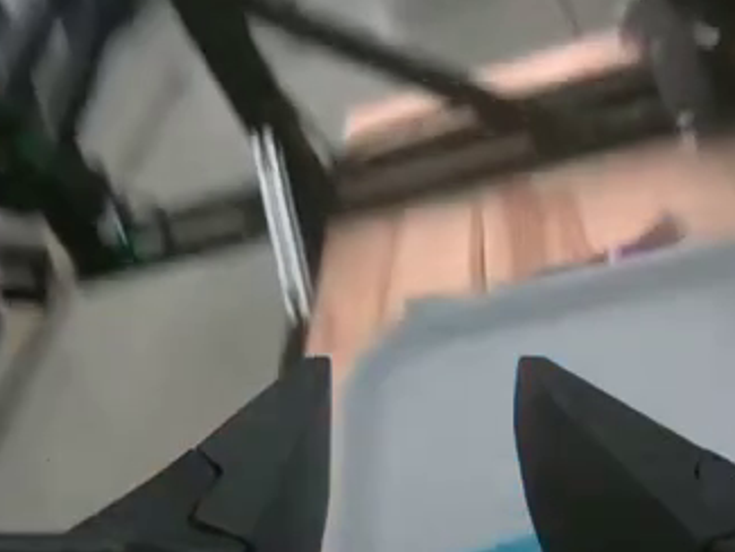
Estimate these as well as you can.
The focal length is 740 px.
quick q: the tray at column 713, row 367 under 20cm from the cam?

no

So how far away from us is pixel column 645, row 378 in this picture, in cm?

44.3cm

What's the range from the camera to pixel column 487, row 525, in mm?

418mm

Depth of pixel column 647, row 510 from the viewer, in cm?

6.8cm

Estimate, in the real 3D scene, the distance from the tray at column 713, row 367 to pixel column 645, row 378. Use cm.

3.8cm

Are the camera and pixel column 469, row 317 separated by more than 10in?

yes

